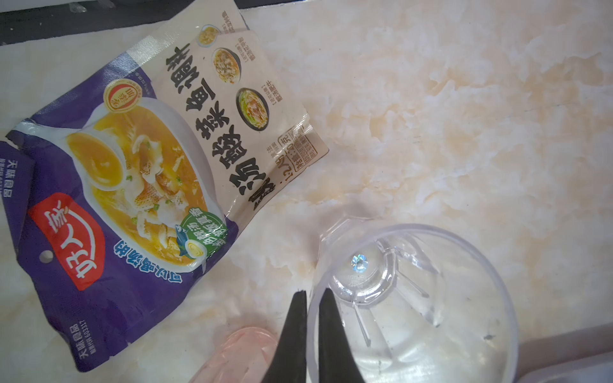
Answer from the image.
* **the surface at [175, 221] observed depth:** 15.8 cm
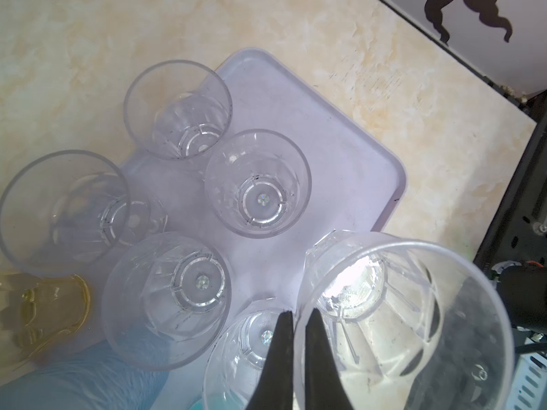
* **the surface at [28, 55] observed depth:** 29.7 cm
